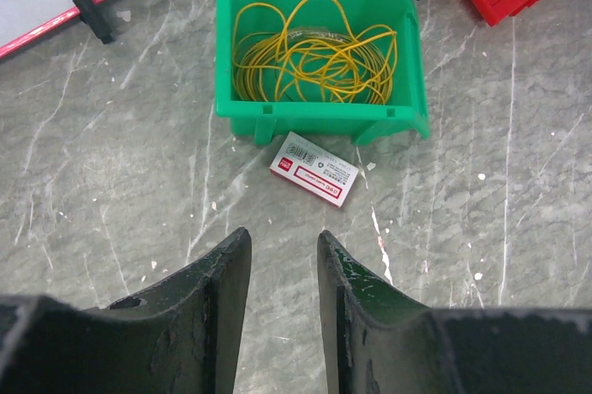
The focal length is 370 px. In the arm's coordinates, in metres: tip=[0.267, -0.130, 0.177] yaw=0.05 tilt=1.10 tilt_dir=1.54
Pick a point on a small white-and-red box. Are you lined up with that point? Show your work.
Small white-and-red box: at (313, 169)
Spot straight below the gripper: (258, 250)
Error right in the image ≈ 0.043 m
Error up in the image ≈ 0.068 m
Image right, in the arm's axes = (cos(yaw), sin(yaw)) = (cos(0.05), sin(0.05)) = (0.999, 0.050)
Image up, in the arm's axes = (-sin(yaw), cos(yaw)) = (-0.050, 0.999)
Move = error right × image right + error up × image up = 0.043 × (0.999, 0.050) + 0.068 × (-0.050, 0.999) = (0.040, 0.070) m
New position = tip + move = (0.267, -0.130) + (0.040, 0.070) = (0.307, -0.060) m
Distance to move = √(0.040² + 0.070²) = 0.081 m
Lined up (within 0.02 m)? 0.081 ≥ 0.02, so no
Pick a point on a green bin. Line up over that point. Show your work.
Green bin: at (321, 119)
Spot straight below the gripper: (258, 250)
Error right in the image ≈ 0.041 m
Error up in the image ≈ 0.097 m
Image right, in the arm's axes = (cos(yaw), sin(yaw)) = (cos(0.05), sin(0.05)) = (0.999, 0.050)
Image up, in the arm's axes = (-sin(yaw), cos(yaw)) = (-0.050, 0.999)
Move = error right × image right + error up × image up = 0.041 × (0.999, 0.050) + 0.097 × (-0.050, 0.999) = (0.036, 0.099) m
New position = tip + move = (0.267, -0.130) + (0.036, 0.099) = (0.303, -0.031) m
Distance to move = √(0.036² + 0.099²) = 0.105 m
Lined up already (within 0.02 m)? 0.105 ≥ 0.02, so no
